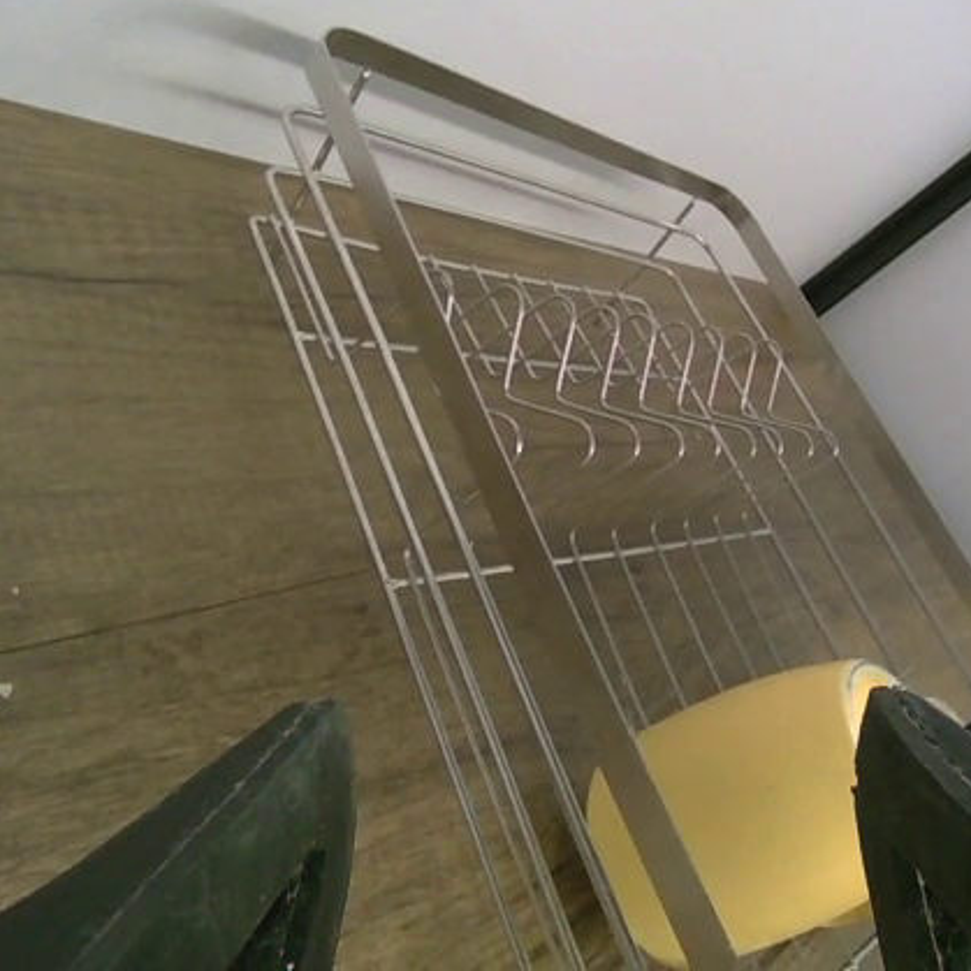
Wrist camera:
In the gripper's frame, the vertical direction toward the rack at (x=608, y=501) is down.
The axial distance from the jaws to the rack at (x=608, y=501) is 34.6 cm.
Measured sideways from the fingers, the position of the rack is 0.3 cm to the right.
